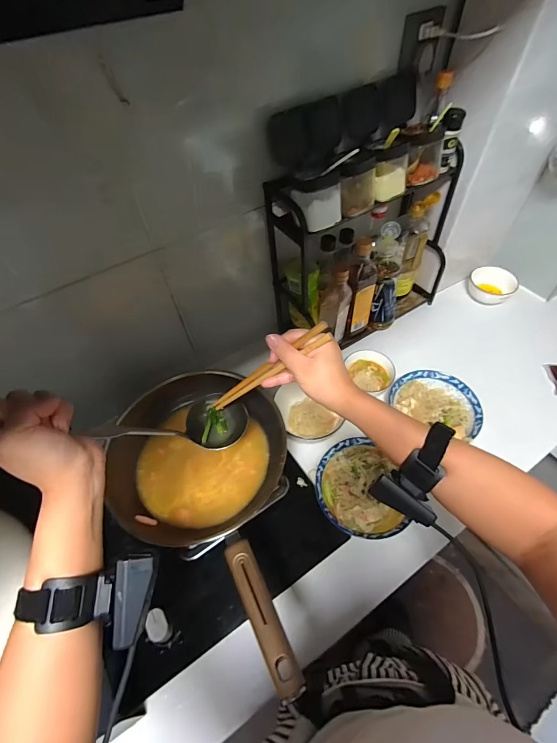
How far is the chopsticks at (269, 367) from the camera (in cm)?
44.8
